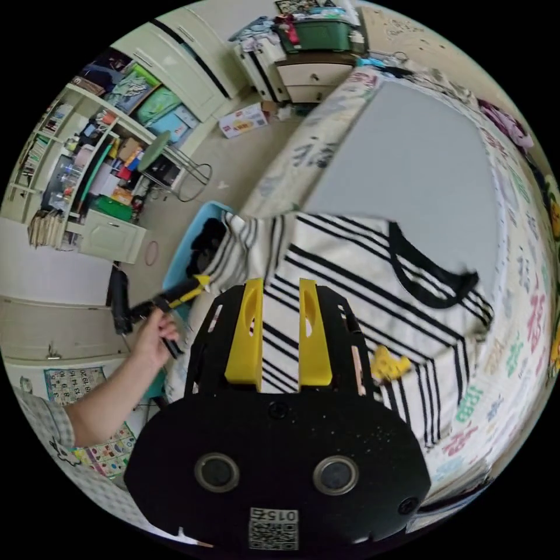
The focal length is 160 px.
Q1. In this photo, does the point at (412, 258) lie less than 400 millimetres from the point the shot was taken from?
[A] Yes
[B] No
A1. A

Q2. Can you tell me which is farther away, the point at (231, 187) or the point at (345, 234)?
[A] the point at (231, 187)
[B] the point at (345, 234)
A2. A

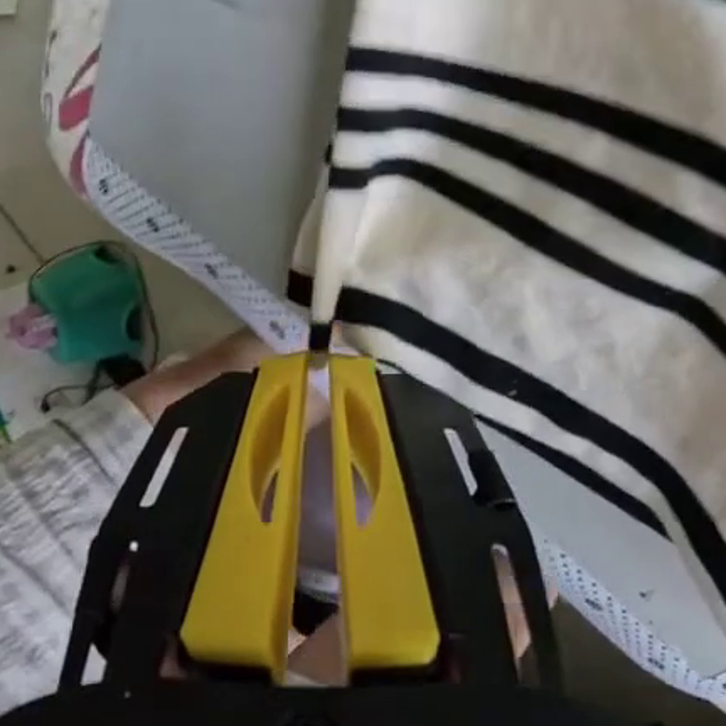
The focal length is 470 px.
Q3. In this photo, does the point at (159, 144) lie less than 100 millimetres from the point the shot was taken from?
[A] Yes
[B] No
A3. B

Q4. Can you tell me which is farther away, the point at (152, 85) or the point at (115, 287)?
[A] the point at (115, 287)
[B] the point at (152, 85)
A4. A

